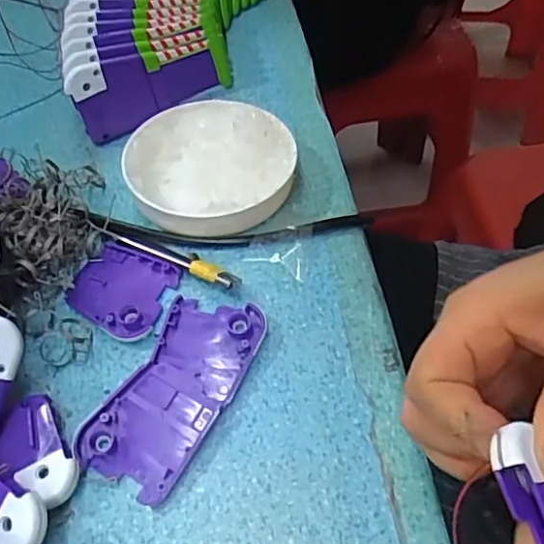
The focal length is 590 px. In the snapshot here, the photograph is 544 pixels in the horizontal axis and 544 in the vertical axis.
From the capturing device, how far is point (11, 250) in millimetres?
306

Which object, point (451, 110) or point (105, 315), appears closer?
point (105, 315)

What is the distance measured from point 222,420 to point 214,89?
0.260m

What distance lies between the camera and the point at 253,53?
0.465 meters

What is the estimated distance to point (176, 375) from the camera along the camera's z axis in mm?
296

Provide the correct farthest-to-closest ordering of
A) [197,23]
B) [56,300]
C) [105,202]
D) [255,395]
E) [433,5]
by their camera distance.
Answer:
[433,5] → [197,23] → [105,202] → [56,300] → [255,395]

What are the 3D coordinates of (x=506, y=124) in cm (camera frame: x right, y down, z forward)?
(55.5, -35.3, 144.6)

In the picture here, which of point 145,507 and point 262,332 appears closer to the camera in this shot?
point 145,507

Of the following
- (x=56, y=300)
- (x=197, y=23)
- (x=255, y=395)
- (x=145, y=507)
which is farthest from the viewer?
(x=197, y=23)

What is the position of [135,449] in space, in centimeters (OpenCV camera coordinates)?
(-6.6, 8.4, 27.6)

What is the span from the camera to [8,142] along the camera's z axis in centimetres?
40.8

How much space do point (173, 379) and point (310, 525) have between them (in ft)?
0.304

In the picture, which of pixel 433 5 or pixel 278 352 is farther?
pixel 433 5

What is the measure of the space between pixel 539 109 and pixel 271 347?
53.81 inches

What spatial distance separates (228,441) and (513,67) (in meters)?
1.695

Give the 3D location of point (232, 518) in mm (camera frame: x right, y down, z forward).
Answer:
(-18, 109, 261)

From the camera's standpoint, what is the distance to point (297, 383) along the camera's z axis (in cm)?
30.0

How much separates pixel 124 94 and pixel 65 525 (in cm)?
27.7

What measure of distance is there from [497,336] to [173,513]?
15.7 centimetres

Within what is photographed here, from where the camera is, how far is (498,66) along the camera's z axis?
167.1 cm

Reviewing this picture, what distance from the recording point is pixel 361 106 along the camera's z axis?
907mm

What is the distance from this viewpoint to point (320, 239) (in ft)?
1.146

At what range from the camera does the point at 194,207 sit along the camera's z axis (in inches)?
13.32
